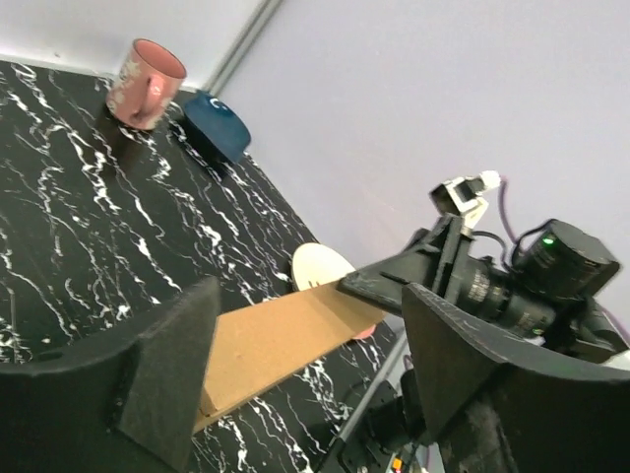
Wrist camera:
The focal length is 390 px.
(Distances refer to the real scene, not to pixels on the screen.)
The straight-line distance between the spot at pixel column 239, row 39 and the spot at pixel column 97, row 324 is 0.71 m.
The spot at pixel column 548, row 49 sits 0.63 m from the camera.
The additional distance from the camera to the spot at pixel column 376, row 377, beyond the spot at pixel column 97, row 324, is 0.27 m.
Of the spot at pixel column 208, row 451 and the spot at pixel column 320, row 125, the more distant from the viewpoint is the spot at pixel column 320, row 125.
